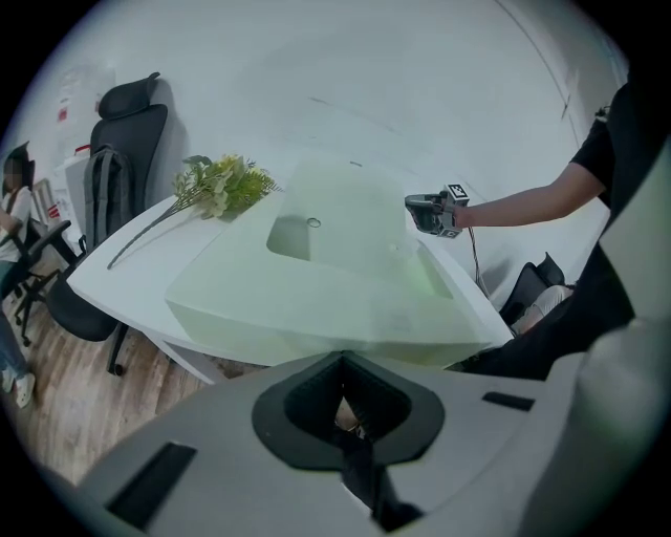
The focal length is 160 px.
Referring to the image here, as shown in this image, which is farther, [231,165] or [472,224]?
[472,224]

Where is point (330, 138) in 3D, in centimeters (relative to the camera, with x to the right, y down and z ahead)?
(-2.4, -45.9, 46.5)

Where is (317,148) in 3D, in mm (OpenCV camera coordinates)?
(-74, -432, 484)

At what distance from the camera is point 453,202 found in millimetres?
358

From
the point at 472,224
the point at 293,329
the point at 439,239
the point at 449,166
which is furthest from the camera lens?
the point at 439,239

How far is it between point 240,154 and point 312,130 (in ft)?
0.921

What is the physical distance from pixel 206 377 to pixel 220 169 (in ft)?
1.857

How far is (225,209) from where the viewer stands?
0.231m

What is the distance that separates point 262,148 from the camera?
1.503 feet

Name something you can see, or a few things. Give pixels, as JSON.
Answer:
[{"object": "case", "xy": [346, 263]}]

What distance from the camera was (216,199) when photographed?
0.717 ft

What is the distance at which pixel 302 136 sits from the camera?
45.2 cm

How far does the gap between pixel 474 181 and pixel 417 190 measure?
32.4 centimetres

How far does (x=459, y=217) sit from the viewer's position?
0.360 m

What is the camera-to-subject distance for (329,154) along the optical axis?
0.502 meters

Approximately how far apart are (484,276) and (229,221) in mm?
1638

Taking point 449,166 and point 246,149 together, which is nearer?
point 246,149

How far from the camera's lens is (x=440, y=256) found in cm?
51.2
